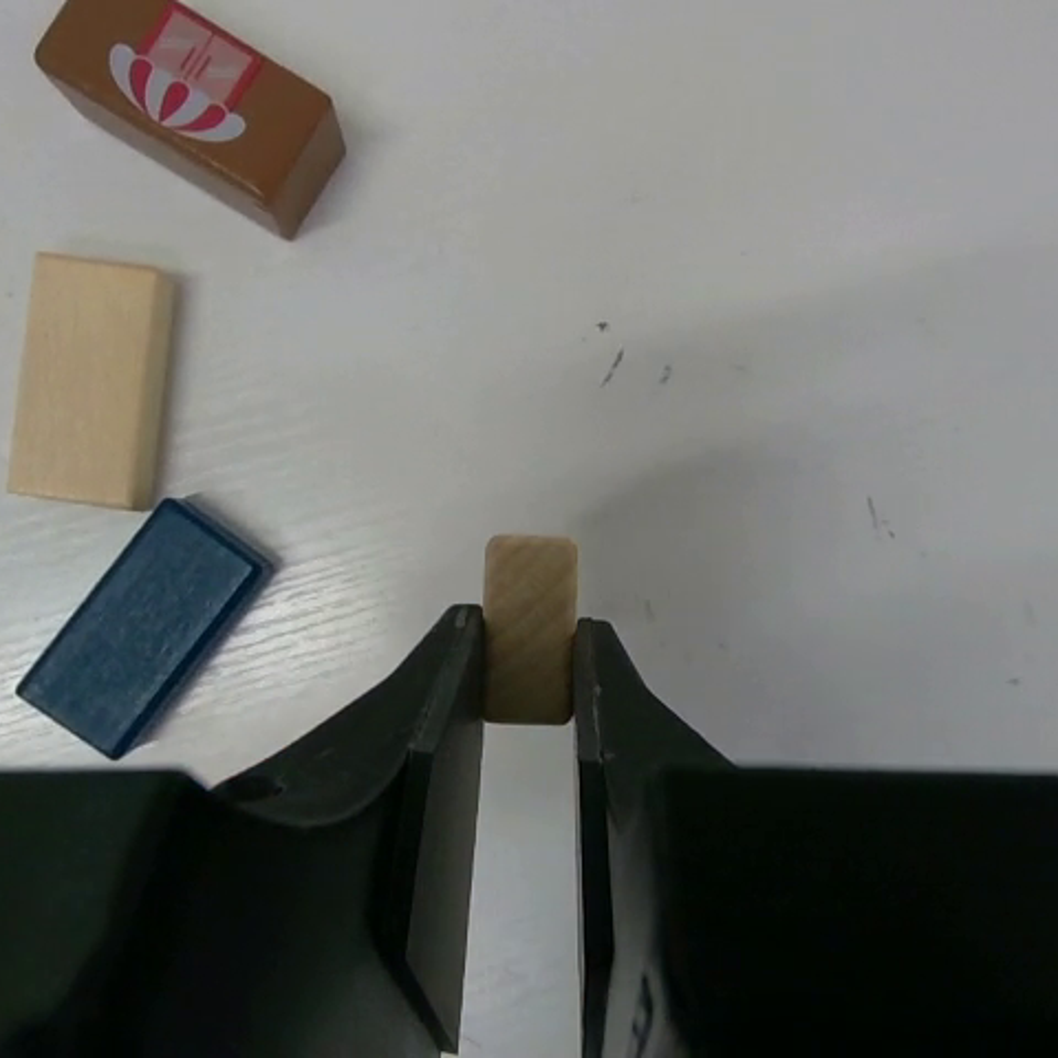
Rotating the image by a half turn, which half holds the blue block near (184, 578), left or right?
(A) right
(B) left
(A) right
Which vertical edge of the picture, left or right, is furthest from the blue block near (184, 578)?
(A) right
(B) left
(A) right
